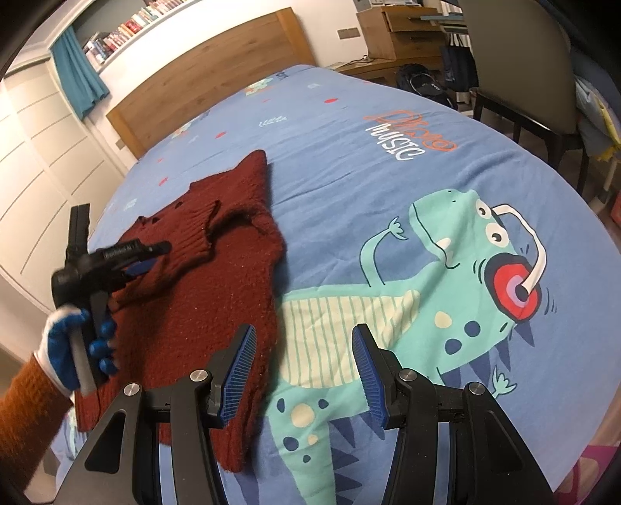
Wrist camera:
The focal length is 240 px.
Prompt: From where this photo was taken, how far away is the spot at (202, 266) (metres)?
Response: The camera is 0.274 m from the spot at (202, 266).

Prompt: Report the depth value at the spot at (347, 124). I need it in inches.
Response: Around 16.4 in.

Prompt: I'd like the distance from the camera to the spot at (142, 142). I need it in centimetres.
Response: 138.9 cm or so.

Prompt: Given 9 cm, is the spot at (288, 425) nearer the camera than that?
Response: nope

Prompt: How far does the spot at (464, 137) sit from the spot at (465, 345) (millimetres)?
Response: About 328 mm, straight-line.

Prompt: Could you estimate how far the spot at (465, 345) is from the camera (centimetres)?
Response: Roughly 14.7 cm from the viewpoint.

